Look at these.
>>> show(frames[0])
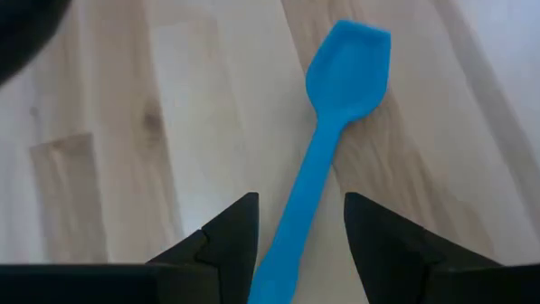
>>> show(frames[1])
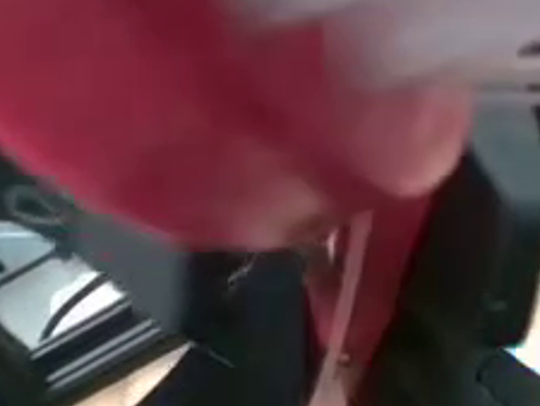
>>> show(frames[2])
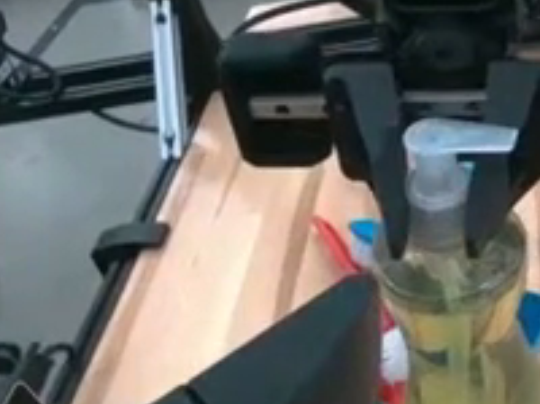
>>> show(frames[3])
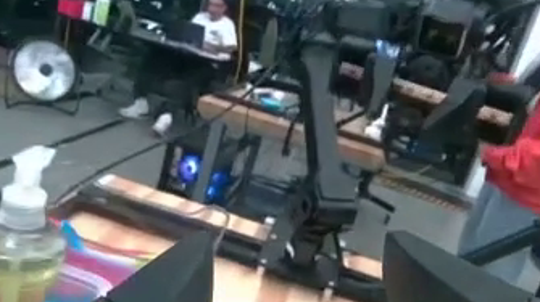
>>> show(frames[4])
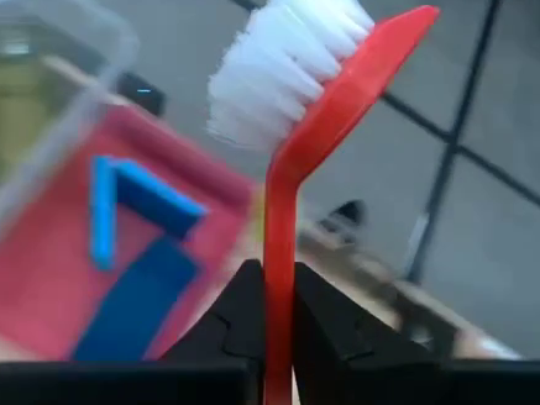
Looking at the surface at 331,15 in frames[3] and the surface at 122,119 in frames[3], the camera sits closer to the surface at 331,15 in frames[3].
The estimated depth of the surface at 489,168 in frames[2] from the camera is 314 millimetres.
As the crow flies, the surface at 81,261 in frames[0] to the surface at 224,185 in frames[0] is 88 millimetres.
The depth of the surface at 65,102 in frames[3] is 4536 millimetres.
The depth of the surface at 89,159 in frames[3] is 3452 millimetres.
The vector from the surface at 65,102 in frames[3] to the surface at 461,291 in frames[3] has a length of 4840 millimetres.
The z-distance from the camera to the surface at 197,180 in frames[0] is 167 millimetres.
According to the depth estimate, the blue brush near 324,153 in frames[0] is 150 millimetres from the camera.
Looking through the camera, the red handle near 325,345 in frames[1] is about 93 millimetres away.
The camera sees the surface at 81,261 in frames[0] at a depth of 161 millimetres.
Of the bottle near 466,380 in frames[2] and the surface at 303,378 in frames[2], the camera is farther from the bottle near 466,380 in frames[2].
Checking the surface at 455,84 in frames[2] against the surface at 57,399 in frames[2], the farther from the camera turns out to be the surface at 57,399 in frames[2].
